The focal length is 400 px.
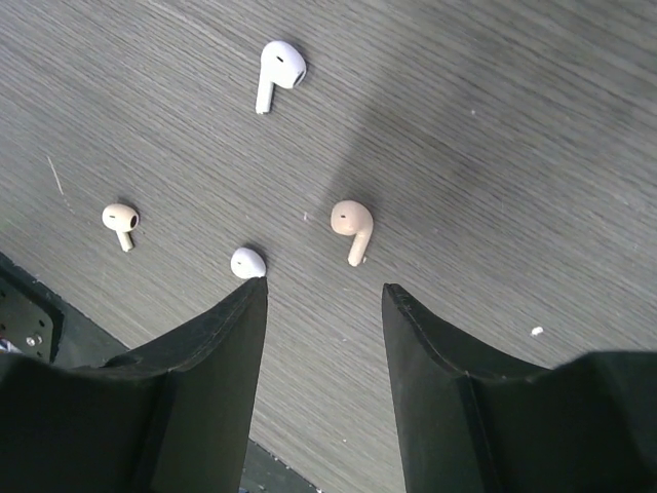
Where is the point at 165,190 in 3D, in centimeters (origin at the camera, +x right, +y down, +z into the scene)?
(-8.9, -3.0, 21.8)

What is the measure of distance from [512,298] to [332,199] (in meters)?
0.09

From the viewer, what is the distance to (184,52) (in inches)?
7.14

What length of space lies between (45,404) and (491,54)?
15.4 cm

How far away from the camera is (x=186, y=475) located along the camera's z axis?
0.242 feet

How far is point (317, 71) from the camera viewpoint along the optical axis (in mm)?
163

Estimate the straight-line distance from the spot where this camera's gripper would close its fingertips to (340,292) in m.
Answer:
0.05

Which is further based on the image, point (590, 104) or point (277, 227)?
point (277, 227)

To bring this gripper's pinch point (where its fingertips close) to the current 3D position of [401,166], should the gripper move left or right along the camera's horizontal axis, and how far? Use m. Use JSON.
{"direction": "right", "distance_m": 0.032}

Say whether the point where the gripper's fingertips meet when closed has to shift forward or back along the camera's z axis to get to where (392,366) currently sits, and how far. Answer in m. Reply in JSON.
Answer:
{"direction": "back", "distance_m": 0.024}

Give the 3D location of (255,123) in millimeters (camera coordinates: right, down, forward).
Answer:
(-34, -56, 183)

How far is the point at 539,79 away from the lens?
0.448 feet

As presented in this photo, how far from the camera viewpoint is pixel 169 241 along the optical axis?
0.759ft

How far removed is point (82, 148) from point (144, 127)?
51 millimetres

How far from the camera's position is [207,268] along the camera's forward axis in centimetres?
22.9

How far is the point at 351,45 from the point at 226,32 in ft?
0.19

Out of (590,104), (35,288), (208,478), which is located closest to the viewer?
(208,478)

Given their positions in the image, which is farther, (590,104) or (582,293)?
(582,293)

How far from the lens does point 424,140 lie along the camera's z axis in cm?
15.8

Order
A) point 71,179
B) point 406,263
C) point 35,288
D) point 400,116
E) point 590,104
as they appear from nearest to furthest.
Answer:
point 590,104, point 400,116, point 406,263, point 71,179, point 35,288

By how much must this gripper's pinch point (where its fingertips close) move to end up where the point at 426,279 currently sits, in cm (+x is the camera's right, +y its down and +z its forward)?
(4.6, -0.3, 3.2)

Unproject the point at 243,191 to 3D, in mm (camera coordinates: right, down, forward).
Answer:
(-43, -27, 199)

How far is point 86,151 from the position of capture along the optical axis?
22.8 centimetres

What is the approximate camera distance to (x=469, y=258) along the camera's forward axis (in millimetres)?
170

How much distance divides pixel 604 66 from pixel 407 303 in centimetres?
10.1

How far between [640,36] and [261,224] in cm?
16.2
